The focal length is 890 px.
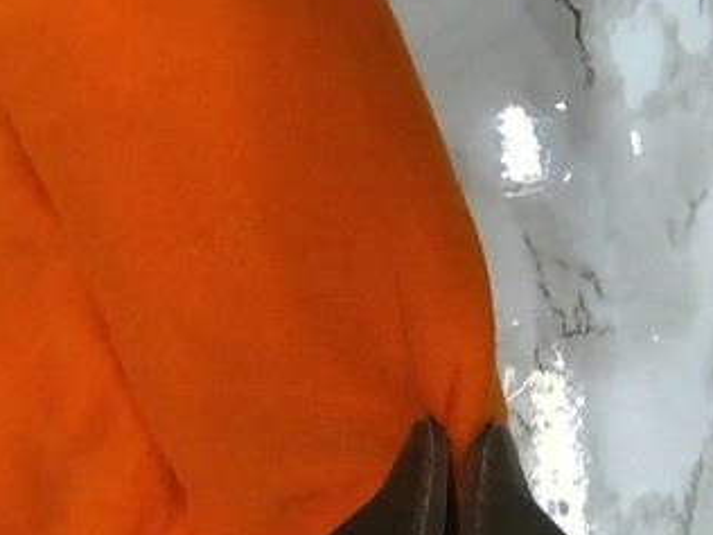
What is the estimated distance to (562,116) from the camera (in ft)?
0.70

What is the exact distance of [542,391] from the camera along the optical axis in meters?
0.21

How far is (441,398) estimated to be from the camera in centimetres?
14.1

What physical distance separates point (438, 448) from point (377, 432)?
24 millimetres

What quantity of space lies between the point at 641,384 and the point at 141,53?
0.13 metres

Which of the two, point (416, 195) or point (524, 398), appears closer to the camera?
point (416, 195)

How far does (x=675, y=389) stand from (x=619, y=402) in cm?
1.5

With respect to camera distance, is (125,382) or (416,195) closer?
(416,195)

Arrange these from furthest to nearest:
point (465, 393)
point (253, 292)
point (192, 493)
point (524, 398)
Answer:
point (524, 398)
point (192, 493)
point (253, 292)
point (465, 393)

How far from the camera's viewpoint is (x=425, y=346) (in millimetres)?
145

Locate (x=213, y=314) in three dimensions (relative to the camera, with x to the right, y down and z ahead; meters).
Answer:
(-0.025, 0.009, 0.166)

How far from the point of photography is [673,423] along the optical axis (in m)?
0.21

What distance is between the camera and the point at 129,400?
192 millimetres

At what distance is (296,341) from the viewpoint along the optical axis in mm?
158

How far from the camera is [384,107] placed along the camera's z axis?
0.15 meters

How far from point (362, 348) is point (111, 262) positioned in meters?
0.06

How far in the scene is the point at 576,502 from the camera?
0.676 ft

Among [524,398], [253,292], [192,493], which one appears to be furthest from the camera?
[524,398]

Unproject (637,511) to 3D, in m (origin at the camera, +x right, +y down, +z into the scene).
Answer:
(0.069, 0.060, 0.206)

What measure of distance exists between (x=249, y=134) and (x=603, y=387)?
0.11m

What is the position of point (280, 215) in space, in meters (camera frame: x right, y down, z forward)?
(-0.012, -0.008, 0.154)
